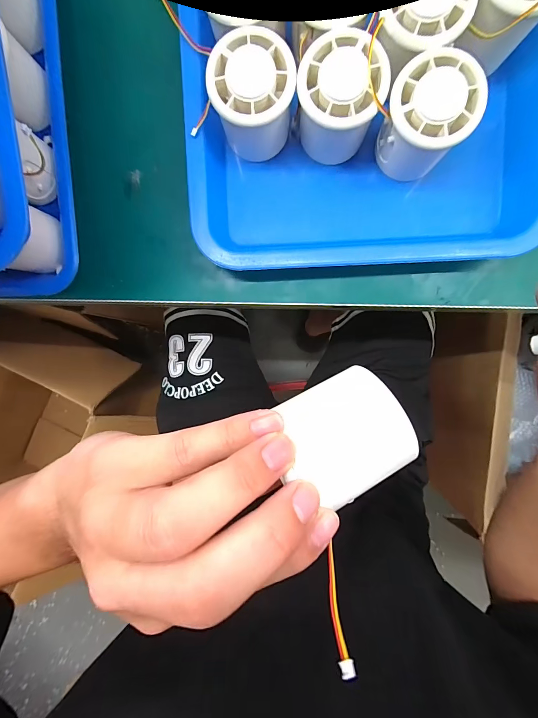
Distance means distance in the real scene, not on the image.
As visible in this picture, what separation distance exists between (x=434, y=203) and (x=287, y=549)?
268mm

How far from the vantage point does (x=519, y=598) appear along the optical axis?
0.264 m

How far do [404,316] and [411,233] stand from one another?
275mm

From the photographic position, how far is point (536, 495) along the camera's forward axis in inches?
9.12

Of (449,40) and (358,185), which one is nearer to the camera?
(449,40)

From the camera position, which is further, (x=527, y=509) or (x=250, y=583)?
(x=527, y=509)

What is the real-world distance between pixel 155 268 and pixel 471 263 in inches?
10.51

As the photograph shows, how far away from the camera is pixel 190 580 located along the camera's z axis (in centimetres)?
9.1

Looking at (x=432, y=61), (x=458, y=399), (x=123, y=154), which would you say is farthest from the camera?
(x=458, y=399)

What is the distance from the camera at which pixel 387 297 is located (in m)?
0.270

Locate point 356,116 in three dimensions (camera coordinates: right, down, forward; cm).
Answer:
(5.6, -15.5, 20.2)

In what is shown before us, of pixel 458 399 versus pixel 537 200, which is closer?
pixel 537 200

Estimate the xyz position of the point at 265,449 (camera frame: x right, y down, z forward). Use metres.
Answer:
(-0.001, 0.033, 0.114)

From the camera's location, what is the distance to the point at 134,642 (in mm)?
224

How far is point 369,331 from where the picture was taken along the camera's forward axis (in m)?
0.548

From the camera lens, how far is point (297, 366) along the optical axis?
1044mm

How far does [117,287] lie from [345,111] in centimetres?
22.2

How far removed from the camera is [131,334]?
1.082 m

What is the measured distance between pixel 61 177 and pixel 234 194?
136 mm

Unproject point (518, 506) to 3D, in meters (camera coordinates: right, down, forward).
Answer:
(0.198, 0.117, 0.250)

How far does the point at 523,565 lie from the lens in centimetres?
25.5

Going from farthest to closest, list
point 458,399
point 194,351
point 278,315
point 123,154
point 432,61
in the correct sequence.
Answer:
point 278,315
point 458,399
point 194,351
point 123,154
point 432,61

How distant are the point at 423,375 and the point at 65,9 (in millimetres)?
548
